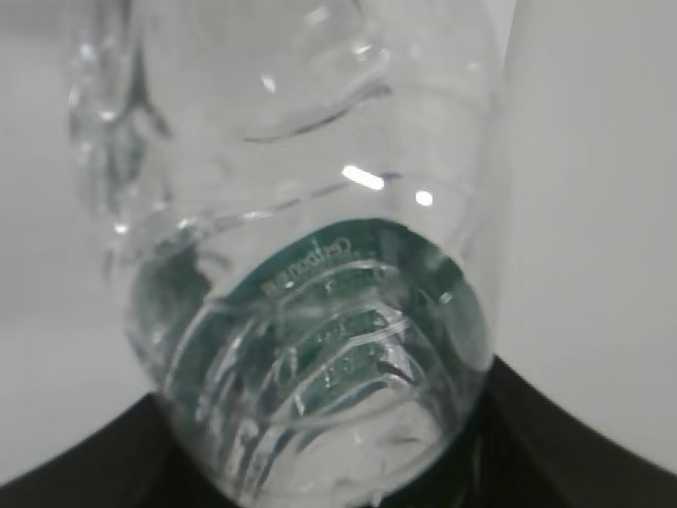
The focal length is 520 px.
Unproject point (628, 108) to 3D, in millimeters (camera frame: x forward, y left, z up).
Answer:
(296, -163, 71)

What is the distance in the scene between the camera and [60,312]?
0.25 metres

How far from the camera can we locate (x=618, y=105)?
11.67 inches

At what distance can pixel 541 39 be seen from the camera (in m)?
0.30

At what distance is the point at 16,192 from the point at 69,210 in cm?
2.3

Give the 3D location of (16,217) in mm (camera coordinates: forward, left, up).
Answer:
(229, 142, 8)

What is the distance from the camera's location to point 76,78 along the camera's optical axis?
0.757ft

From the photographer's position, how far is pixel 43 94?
0.743 ft

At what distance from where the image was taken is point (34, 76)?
0.22 meters

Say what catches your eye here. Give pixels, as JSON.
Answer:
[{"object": "ribbed bottle", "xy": [318, 319]}]

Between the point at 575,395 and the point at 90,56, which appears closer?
the point at 90,56

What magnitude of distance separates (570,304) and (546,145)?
100mm

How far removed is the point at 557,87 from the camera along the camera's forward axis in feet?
0.99

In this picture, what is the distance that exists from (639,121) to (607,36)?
50mm

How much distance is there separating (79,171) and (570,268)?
0.914ft

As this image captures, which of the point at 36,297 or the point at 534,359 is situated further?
the point at 534,359

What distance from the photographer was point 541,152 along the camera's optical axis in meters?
0.31
